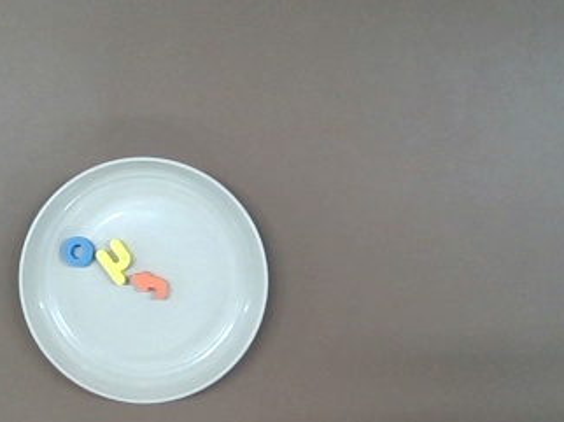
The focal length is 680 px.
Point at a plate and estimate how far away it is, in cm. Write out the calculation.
Pixel: (133, 345)
Opposite edges: (20, 280), (267, 280)
Span in pixels = 267 - 20 = 247 px
Real span ≈ 19.8 cm
Depth = focal length · real span / span in pixels = 680 · 19.8 / 247 = 54.5 cm
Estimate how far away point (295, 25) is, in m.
0.54
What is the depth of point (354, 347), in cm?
57.7
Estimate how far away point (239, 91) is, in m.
0.55
